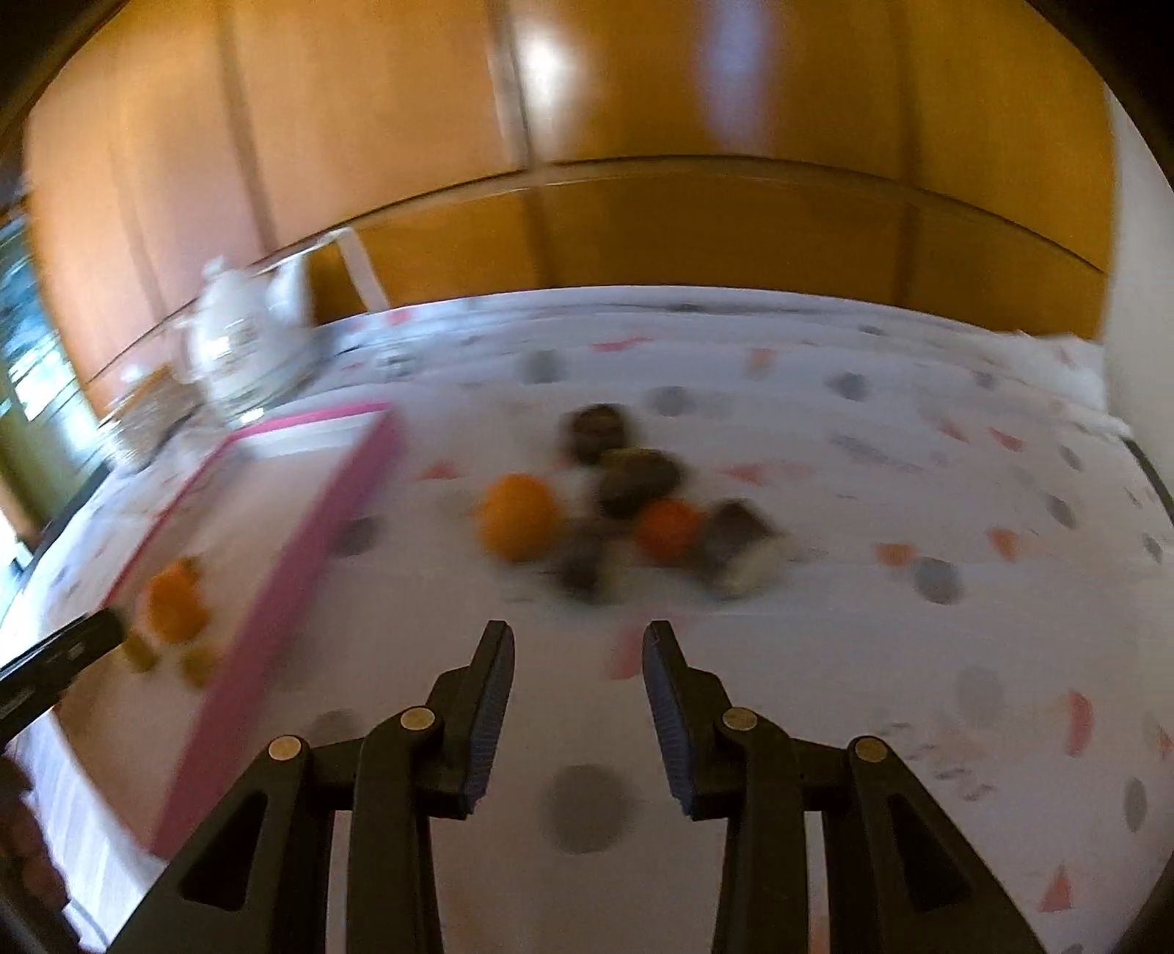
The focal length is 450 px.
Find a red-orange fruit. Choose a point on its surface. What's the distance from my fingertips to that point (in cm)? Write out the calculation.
Where the fingertips would meet: at (580, 635), depth ≈ 12.9 cm
Red-orange fruit: at (665, 530), depth ≈ 19.1 cm
Forward = object depth - fingertip depth = 19.1 - 12.9 = 6.2 cm
Right of the fingertips ≈ 3.7 cm
Down from the fingertips ≈ -2.8 cm
Distance = sqrt(forward^2 + right^2 + down^2) = sqrt(6.2^2 + 3.7^2 + (-2.8)^2) = 7.7 cm
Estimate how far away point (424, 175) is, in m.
0.37
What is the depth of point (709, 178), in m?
0.33
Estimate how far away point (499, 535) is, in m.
0.20
